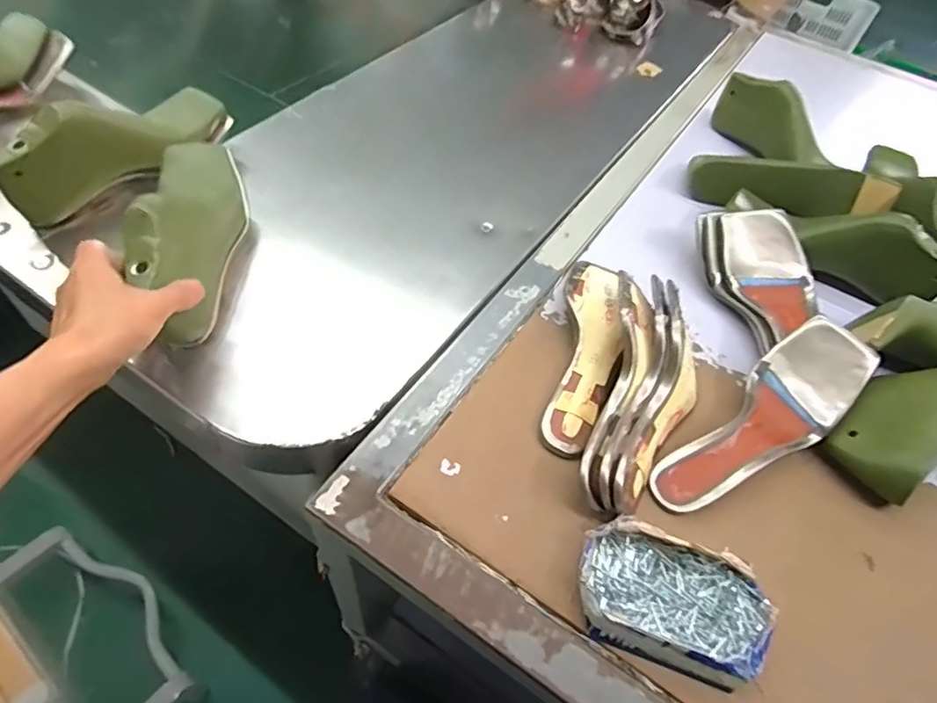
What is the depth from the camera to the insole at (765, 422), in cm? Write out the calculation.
Edges: (849, 331), (671, 510)
Physical size across the view ~ 21.5 cm
Apparent size = sqrt((849 - 671)**2 + (510 - 331)**2) = 252 px
Focal length ~ 560 px
Depth = focal length * physical size / apparent size = 560 * 21.5 / 252 = 47.8 cm
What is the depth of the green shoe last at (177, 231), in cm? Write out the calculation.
Edges: (225, 147), (161, 337)
Physical size across the view ~ 18.8 cm
Apparent size = sqrt((225 - 161)**2 + (337 - 147)**2) = 200 px
Depth = focal length * physical size / apparent size = 560 * 18.8 / 200 = 52.6 cm
